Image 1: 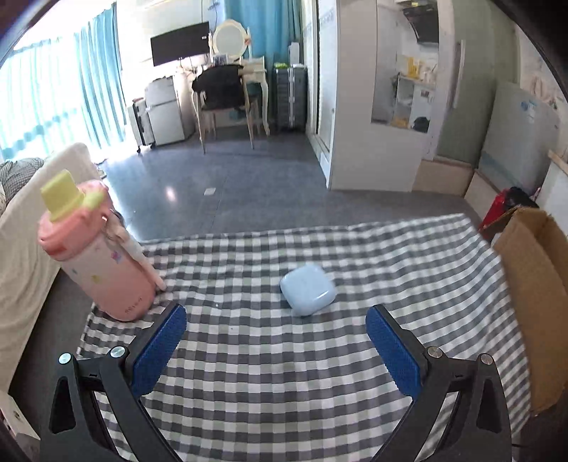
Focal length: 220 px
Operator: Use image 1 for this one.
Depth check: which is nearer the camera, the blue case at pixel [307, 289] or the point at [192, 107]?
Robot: the blue case at pixel [307, 289]
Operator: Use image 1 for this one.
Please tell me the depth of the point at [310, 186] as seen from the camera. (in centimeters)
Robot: around 132.2 cm
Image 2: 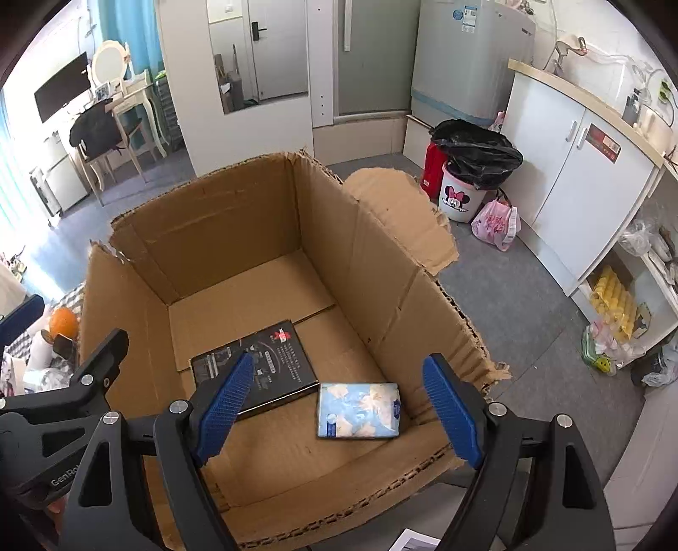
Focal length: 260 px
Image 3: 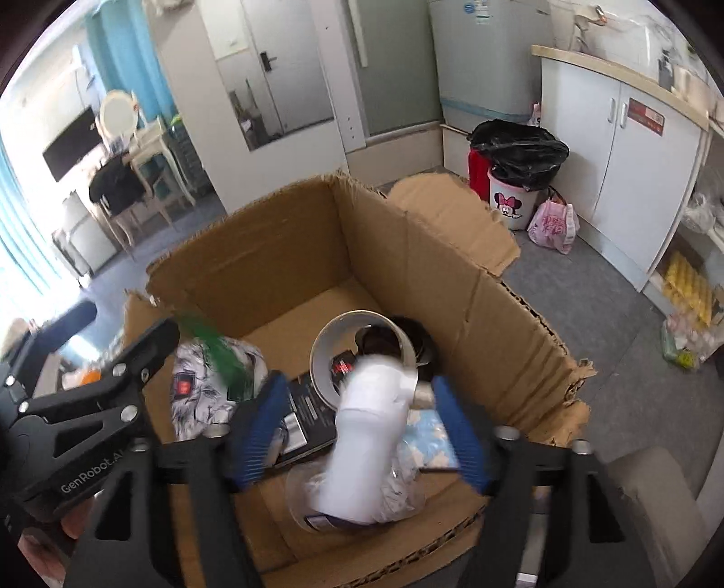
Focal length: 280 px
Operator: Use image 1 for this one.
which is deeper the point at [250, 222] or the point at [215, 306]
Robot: the point at [250, 222]
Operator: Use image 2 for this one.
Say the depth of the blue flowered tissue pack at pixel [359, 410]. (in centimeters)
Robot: around 22.1 cm
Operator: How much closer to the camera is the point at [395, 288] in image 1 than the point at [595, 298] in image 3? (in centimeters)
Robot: 55.8 cm
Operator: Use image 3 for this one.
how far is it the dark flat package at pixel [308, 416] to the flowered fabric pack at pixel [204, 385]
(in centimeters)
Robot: around 9.6 cm
